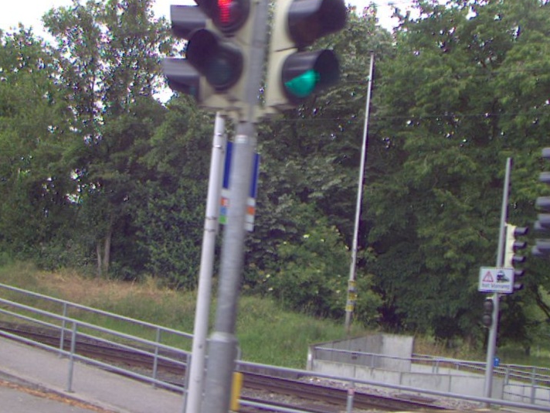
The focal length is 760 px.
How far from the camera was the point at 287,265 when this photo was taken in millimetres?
24195

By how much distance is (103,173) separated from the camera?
25.3 m

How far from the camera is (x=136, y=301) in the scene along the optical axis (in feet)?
74.1

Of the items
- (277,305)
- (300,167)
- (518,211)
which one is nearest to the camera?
(518,211)

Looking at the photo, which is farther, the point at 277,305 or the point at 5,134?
the point at 5,134

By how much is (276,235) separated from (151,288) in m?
4.52

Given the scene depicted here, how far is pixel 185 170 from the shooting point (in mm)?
24127

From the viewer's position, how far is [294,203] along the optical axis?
994 inches

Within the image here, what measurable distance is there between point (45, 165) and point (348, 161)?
1149 cm

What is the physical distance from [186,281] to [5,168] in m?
9.70

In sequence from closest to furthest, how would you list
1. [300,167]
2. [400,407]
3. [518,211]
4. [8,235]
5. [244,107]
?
[244,107]
[400,407]
[518,211]
[300,167]
[8,235]

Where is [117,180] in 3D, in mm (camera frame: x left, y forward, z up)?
(5152, 24753, 804)

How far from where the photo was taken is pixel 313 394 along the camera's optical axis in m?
15.2

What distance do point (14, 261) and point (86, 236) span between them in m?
3.86

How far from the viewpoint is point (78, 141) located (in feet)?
84.7

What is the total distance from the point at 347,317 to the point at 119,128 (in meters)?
9.61

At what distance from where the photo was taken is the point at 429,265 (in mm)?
22863

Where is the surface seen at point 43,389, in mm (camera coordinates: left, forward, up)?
(3059, 9659, -2309)

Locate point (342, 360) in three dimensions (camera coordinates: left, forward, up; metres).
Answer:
(-1.76, 20.02, -3.92)

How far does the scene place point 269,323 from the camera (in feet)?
68.4

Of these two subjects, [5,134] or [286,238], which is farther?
[5,134]

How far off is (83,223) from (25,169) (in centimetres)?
300

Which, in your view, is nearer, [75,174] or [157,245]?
[157,245]
